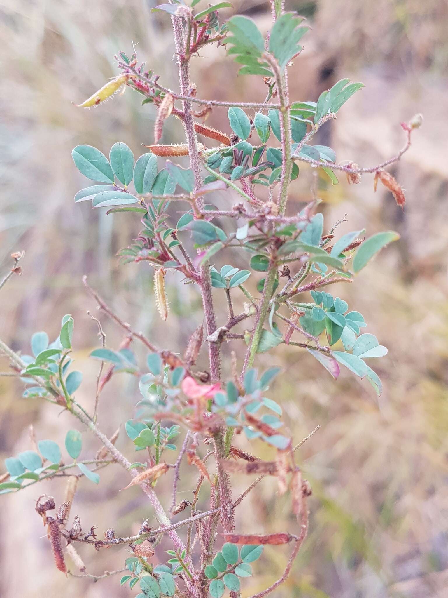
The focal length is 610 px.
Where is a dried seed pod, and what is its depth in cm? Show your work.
Pixel: (258, 538)
Edges: (224, 538), (293, 538)
Span in pixels = 293 − 224 = 69 px
True span ≈ 1.7 cm
Distance from the camera = focal length × true span ÷ span in pixels = 610 × 1.7 ÷ 69 = 15.0 cm
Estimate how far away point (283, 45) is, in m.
0.13
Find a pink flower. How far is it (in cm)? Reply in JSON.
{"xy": [199, 389], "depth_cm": 13.2}
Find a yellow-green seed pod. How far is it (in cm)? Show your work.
Pixel: (105, 91)
Edges: (81, 107), (129, 75)
Span in pixels = √((129 − 81)² + (107 − 75)²) = 58 px
True span ≈ 1.4 cm
Distance from the camera = focal length × true span ÷ span in pixels = 610 × 1.4 ÷ 58 = 14.7 cm
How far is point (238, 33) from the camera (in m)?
0.13
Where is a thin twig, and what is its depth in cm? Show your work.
Pixel: (101, 364)
Edges: (95, 419), (99, 321)
Span in pixels = √((99 − 95)² + (419 − 321)²) = 98 px
True span ≈ 2.8 cm
Distance from the camera = focal length × true span ÷ span in pixels = 610 × 2.8 ÷ 98 = 17.4 cm
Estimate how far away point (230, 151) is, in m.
0.17
